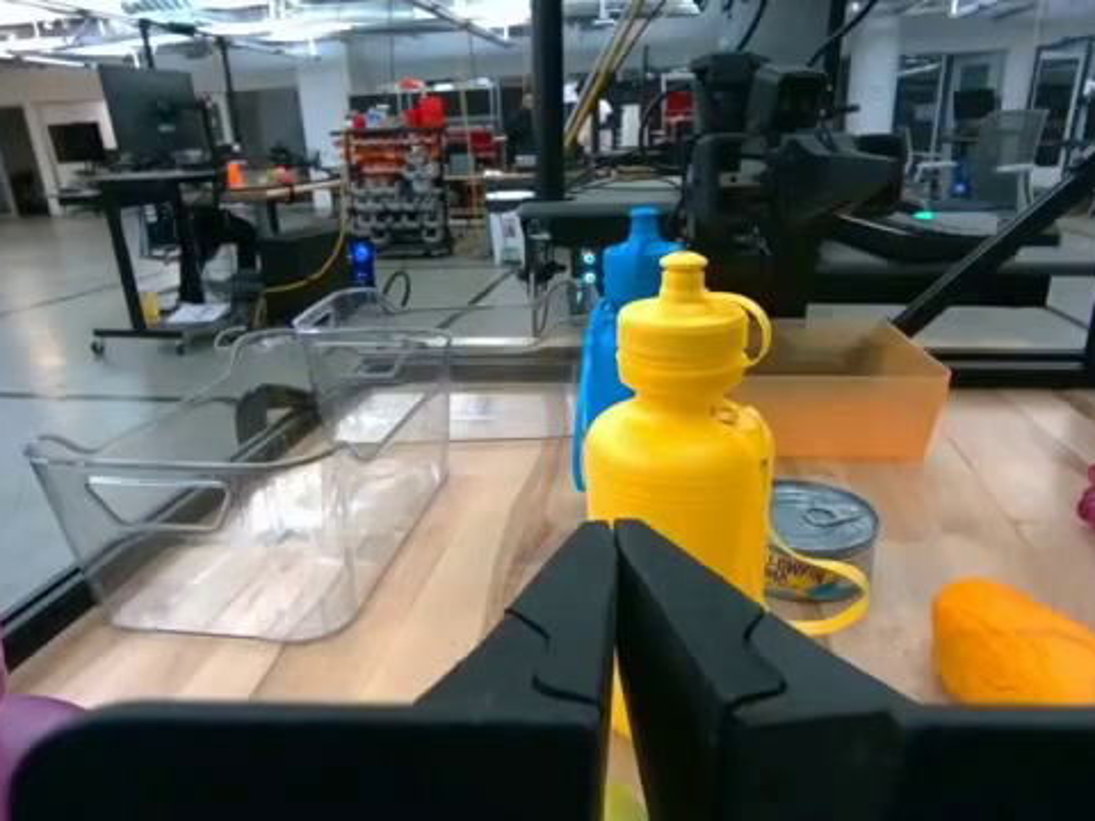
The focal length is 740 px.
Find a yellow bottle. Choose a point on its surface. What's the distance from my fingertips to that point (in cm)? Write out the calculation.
Where the fingertips would meet: at (615, 547), depth ≈ 11.0 cm
Yellow bottle: at (678, 445), depth ≈ 26.0 cm
Forward = object depth - fingertip depth = 26.0 - 11.0 = 15.0 cm
Right of the fingertips ≈ 3.6 cm
Down from the fingertips ≈ -0.9 cm
Total distance = √(forward² + right² + down²) = √(15.0² + 3.6² + (-0.9)²) = 15.5 cm
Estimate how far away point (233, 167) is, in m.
4.477
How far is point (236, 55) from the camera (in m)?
4.833
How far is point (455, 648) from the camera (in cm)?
37.2
